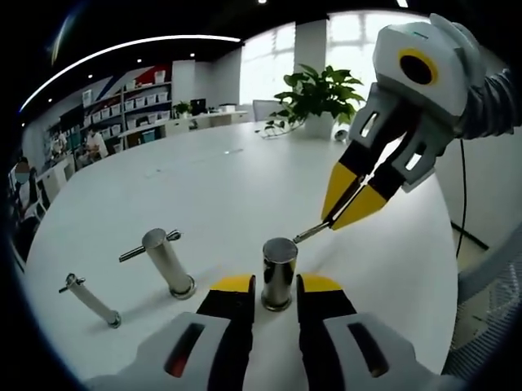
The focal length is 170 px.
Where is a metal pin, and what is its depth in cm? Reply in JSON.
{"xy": [280, 250], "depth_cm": 9.4}
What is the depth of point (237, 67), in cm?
343.3
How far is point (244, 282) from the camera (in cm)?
9.2
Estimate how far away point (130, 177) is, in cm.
33.2
